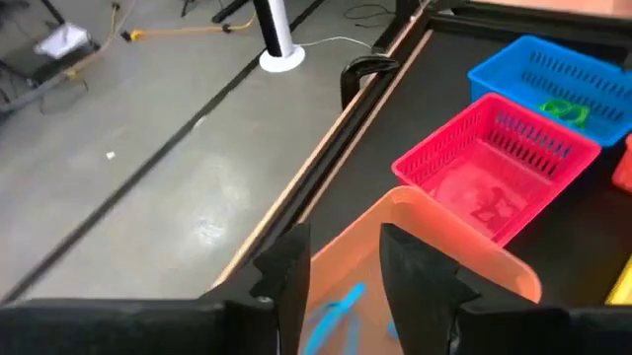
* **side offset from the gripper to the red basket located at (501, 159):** Right by 19 cm
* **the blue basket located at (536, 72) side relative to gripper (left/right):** Right
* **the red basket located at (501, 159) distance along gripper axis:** 24 cm
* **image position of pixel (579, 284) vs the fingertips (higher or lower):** Lower
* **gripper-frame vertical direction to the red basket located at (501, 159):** Down
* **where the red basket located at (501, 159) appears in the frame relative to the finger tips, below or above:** Above
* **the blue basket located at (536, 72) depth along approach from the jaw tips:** 33 cm
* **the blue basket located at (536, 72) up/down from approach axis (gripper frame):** Up by 5 cm
